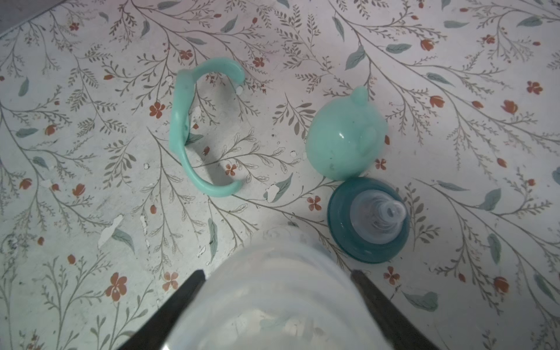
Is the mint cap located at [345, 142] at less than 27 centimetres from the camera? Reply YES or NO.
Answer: YES
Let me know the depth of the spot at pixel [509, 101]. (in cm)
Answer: 20.9
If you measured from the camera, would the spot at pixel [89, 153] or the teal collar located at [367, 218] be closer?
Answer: teal collar located at [367, 218]
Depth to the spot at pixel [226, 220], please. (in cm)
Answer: 18.1
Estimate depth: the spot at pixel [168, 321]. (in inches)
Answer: 2.7
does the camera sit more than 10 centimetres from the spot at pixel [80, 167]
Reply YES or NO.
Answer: YES
